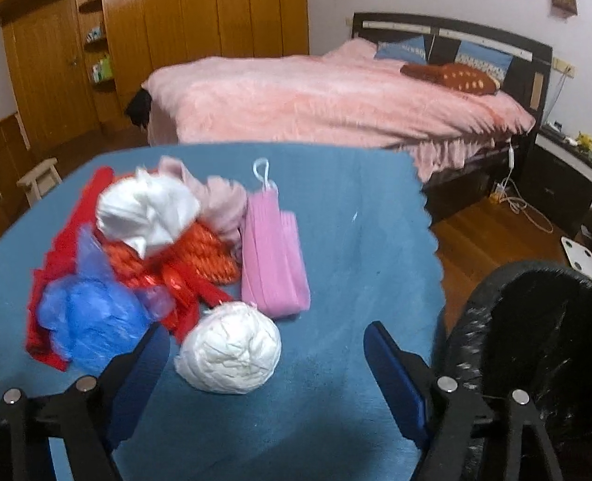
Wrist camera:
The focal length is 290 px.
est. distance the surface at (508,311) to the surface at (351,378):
160 mm
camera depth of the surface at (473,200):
1244 mm
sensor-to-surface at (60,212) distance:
312 mm
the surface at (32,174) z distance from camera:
1154 mm
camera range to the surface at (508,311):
195 mm
